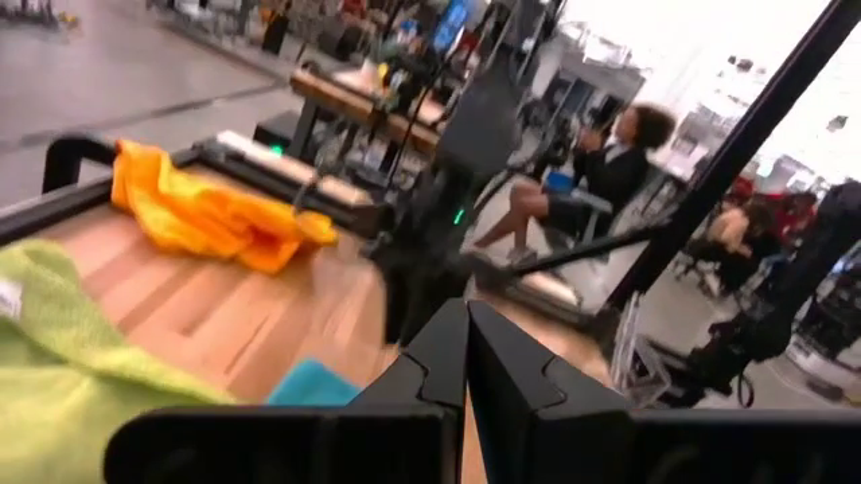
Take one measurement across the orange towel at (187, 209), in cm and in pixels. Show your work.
Physical span ≈ 22.0 cm
Edge pixels: (113, 179), (295, 253)
Span in pixels = sqrt((295 - 113)^2 + (253 - 179)^2) = 196 px
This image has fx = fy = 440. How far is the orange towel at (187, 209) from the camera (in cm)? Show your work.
Depth = focal length * physical span / span in pixels = 440 * 22.0 / 196 = 49.4 cm
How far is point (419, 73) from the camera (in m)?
1.667
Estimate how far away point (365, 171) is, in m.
2.712
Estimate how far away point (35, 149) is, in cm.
191.0
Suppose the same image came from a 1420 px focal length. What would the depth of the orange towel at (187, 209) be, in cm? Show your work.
Depth = focal length * physical span / span in pixels = 1420 * 22.0 / 196 = 159.4 cm
